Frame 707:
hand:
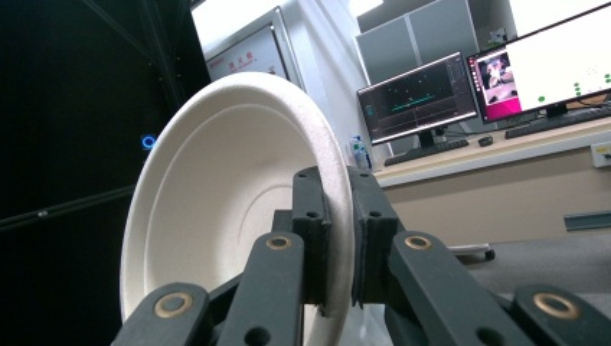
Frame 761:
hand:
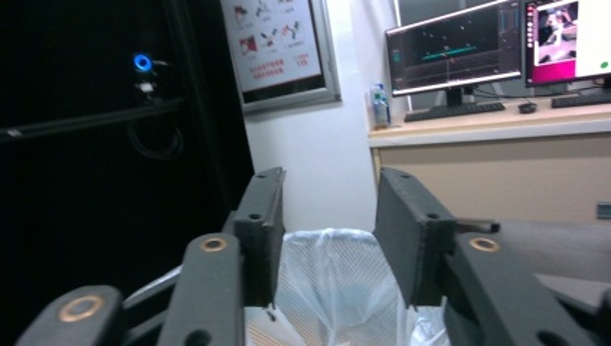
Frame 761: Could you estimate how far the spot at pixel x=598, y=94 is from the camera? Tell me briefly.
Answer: 1.23 meters from the camera.
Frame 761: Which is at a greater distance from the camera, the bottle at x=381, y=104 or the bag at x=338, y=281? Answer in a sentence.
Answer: The bottle sits farther back.
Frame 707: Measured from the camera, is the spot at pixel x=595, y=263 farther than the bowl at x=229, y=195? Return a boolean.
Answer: True
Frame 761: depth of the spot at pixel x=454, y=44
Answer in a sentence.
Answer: That's 1.50 meters.
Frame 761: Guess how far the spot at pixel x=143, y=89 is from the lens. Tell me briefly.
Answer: Depth: 1.39 meters.
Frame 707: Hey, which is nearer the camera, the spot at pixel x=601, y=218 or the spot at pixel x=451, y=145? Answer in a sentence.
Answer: It's the spot at pixel x=601, y=218.
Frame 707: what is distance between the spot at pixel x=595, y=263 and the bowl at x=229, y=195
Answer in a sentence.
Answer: They're about 2.01 meters apart.
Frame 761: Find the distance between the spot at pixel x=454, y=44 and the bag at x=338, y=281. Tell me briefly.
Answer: 1.58 meters
